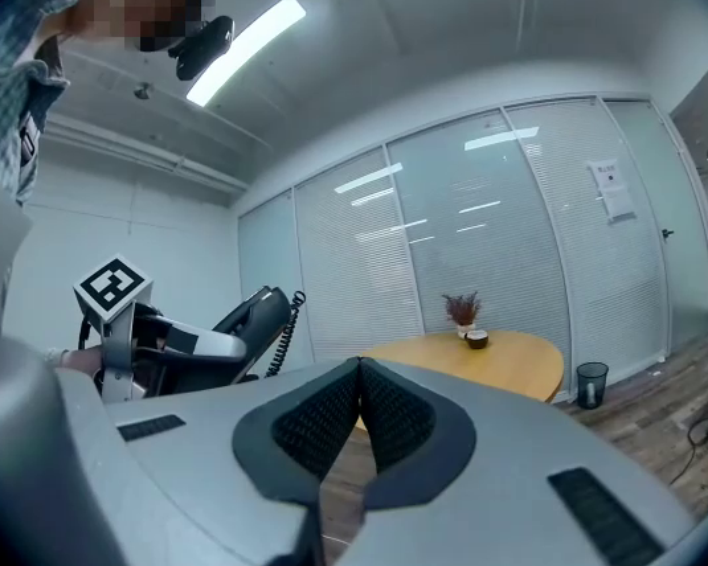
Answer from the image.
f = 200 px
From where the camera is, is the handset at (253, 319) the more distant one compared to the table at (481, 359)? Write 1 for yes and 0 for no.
0

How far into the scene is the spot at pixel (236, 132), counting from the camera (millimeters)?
Around 2082 millimeters

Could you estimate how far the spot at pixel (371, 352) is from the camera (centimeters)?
Around 114.1 centimeters

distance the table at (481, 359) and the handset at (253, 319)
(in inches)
Around 32.0 inches

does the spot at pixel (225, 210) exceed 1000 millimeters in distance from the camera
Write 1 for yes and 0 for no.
1

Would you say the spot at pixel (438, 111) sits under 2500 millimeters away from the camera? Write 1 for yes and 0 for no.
1

